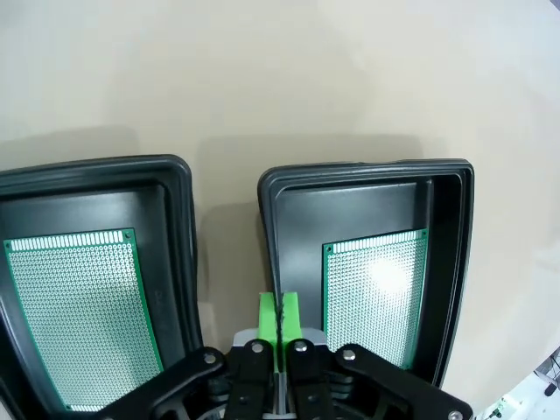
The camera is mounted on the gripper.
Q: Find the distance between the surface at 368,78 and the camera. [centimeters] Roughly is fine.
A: 17 centimeters
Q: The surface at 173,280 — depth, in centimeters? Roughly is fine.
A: 15 centimeters
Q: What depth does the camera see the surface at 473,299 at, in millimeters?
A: 246 millimeters
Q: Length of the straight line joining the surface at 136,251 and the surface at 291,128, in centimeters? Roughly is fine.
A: 10 centimeters
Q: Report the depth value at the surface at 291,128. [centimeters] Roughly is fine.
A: 16 centimeters
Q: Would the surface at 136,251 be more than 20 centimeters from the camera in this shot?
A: nope
